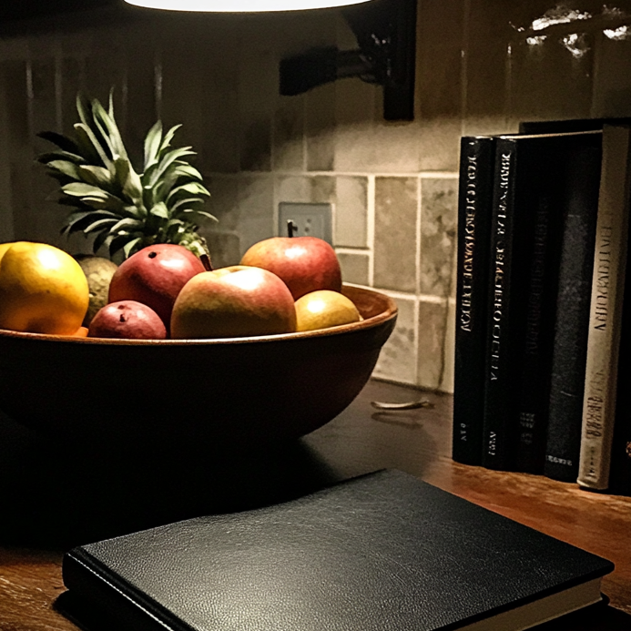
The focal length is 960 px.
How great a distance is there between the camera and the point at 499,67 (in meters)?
1.09

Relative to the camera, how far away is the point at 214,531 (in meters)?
0.67

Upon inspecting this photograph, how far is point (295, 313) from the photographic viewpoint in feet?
2.83

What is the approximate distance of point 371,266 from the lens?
4.13 feet

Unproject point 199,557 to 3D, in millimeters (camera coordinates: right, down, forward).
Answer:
(-75, 158, 621)

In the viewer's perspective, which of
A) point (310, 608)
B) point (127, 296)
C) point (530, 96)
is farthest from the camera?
point (530, 96)

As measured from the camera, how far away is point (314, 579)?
1.93 ft

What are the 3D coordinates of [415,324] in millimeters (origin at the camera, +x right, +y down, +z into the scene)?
(127, 12, 1219)

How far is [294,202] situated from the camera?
1.33m

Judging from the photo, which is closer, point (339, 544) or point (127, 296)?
point (339, 544)

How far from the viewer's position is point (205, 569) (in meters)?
0.60

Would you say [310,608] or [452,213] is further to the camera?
[452,213]

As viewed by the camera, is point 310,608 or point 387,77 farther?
point 387,77

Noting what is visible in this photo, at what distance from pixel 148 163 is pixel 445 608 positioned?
702 mm

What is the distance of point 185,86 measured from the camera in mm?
1458

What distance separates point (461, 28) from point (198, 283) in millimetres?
504

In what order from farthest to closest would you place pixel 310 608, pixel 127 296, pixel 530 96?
pixel 530 96 → pixel 127 296 → pixel 310 608

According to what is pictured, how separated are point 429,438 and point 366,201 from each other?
0.37 metres

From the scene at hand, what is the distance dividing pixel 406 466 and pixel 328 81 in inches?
22.6

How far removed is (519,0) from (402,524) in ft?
2.12

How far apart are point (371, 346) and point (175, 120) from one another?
2.47 ft

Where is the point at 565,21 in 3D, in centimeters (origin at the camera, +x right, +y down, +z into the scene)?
(27, -31, 102)

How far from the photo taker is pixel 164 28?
1475 millimetres
